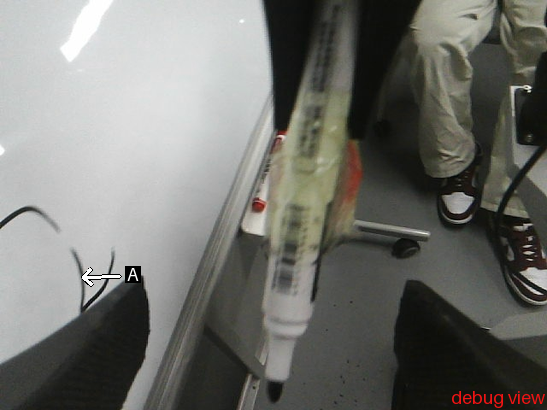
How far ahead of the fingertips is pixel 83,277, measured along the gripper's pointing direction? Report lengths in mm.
119 millimetres
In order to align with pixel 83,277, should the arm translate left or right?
left
